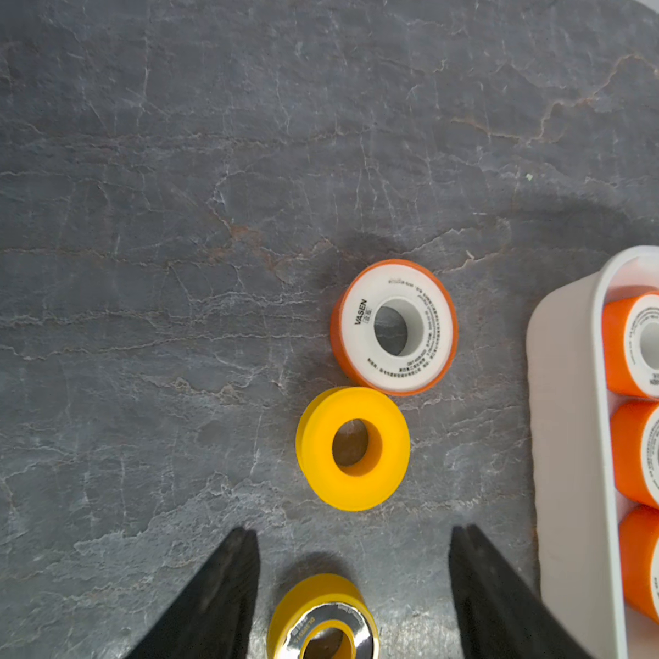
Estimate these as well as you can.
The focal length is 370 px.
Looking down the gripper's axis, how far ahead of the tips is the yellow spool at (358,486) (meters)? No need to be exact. 0.07 meters
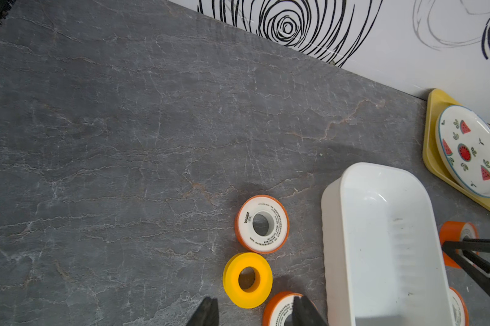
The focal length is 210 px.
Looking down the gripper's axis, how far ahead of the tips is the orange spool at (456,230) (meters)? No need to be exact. 0.19 meters
